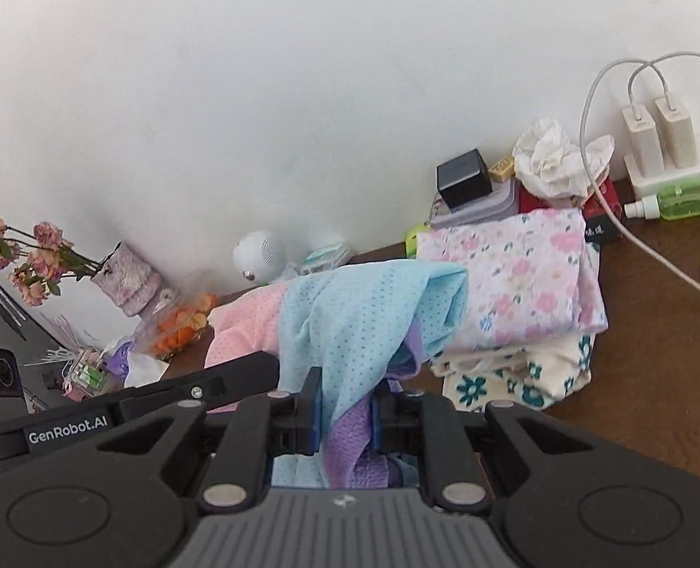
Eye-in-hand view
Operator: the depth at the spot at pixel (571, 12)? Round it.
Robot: Approximately 0.28 m.
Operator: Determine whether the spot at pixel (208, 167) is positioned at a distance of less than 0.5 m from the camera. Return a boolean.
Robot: False
